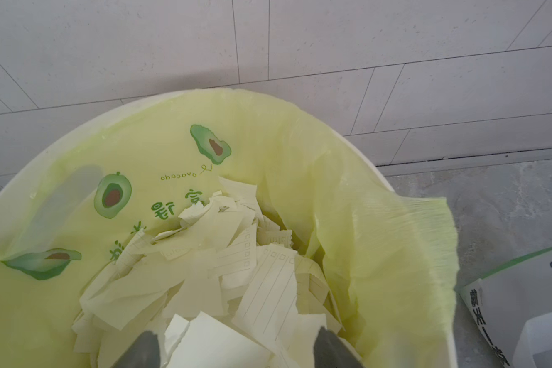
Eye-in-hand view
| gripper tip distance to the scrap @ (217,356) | 10.7 centimeters |
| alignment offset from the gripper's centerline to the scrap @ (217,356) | left 1.4 centimeters; down 9.2 centimeters |
